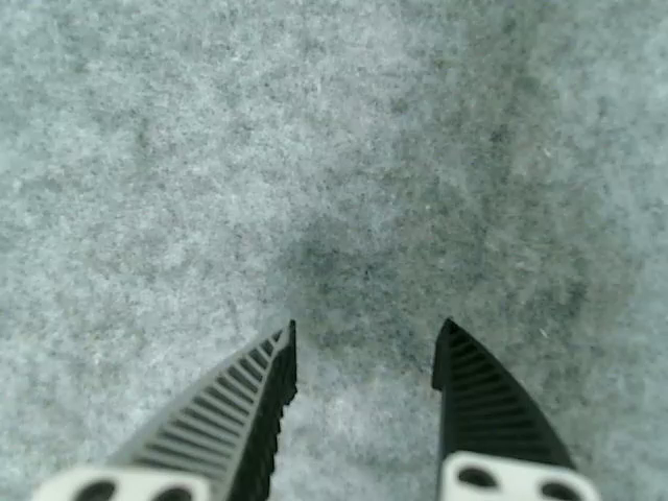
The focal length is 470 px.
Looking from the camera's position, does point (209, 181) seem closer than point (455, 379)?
No

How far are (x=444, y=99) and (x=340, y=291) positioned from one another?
61mm

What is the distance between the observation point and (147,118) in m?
0.129

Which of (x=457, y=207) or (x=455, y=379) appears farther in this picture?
(x=457, y=207)

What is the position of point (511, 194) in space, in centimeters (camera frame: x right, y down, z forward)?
(5.1, -1.6, 13.5)

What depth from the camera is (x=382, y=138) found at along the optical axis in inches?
5.21

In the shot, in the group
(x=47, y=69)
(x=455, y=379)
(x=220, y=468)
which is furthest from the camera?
(x=47, y=69)

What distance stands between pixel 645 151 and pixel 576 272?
0.130 feet

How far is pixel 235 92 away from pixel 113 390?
3.57 inches

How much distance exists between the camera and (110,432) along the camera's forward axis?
0.136m

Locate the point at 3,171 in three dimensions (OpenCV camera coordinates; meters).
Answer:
(-0.090, -0.022, 0.129)

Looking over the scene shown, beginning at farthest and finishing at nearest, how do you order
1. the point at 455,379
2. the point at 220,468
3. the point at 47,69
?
the point at 47,69
the point at 455,379
the point at 220,468

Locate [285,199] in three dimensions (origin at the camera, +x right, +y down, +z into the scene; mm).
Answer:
(-14, -14, 132)

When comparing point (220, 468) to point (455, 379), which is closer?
point (220, 468)

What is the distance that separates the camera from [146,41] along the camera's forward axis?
128 millimetres

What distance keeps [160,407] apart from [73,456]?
0.096 ft

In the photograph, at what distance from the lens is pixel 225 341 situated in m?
0.135

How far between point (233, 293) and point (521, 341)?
3.35 inches

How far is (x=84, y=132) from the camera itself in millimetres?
129

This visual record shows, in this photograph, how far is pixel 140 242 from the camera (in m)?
0.131

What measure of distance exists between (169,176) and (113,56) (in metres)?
0.035

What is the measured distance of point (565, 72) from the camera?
13.3 centimetres

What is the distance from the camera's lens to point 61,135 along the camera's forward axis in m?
0.129
